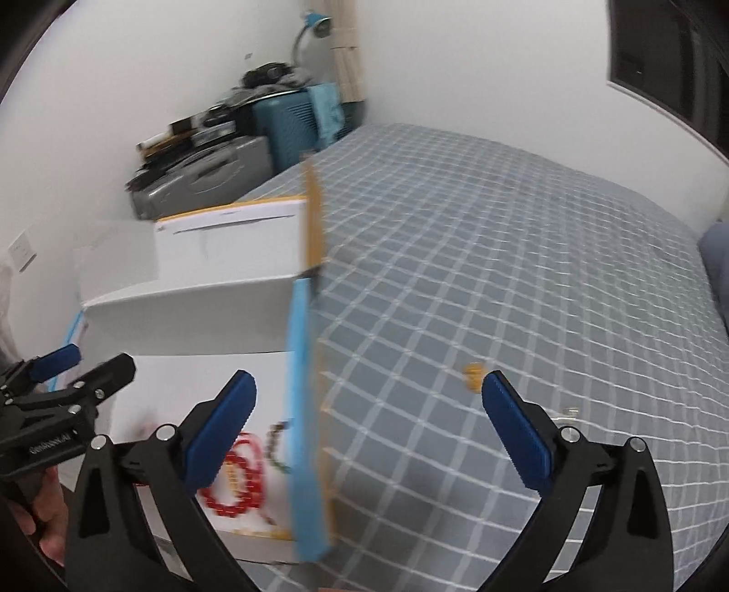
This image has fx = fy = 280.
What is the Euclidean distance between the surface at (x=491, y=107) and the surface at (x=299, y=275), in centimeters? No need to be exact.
Estimated: 100 centimeters.
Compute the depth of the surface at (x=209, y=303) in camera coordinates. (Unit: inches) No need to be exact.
It's 10 inches away.
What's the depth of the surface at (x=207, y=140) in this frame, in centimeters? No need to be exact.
Close to 66 centimeters.
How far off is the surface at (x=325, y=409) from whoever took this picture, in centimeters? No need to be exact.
Approximately 28 centimeters.
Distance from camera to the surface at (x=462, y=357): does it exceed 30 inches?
No.
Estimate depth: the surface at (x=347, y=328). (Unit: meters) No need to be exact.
Close to 0.36 meters.
